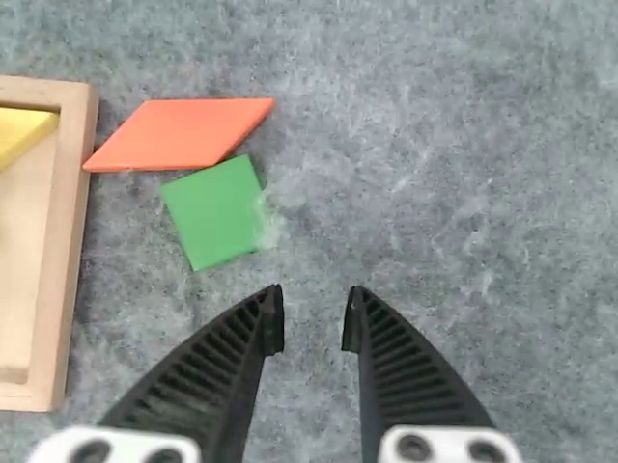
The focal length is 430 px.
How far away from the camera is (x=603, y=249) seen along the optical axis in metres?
0.180

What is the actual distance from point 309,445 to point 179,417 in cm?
10.5

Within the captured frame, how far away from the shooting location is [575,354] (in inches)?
6.94

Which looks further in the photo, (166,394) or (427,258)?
(427,258)

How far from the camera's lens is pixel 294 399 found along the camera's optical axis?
170 mm

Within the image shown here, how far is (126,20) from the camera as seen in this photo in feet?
0.578

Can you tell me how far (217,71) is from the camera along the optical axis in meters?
0.176

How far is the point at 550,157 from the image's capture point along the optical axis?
181 millimetres

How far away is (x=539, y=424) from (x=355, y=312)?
0.112 metres

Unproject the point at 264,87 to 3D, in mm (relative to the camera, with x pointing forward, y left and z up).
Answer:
(177, 22, 59)

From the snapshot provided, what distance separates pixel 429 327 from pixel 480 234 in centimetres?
4.3

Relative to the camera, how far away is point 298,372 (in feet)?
0.560

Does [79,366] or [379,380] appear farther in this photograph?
[79,366]

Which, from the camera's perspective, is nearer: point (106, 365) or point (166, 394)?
point (166, 394)

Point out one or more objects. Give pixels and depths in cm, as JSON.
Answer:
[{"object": "green square", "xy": [214, 210], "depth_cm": 16.4}]

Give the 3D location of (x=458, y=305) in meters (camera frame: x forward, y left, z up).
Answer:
(0.175, -0.056, -0.030)

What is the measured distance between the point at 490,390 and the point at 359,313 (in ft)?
0.305

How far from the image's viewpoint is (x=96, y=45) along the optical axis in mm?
175
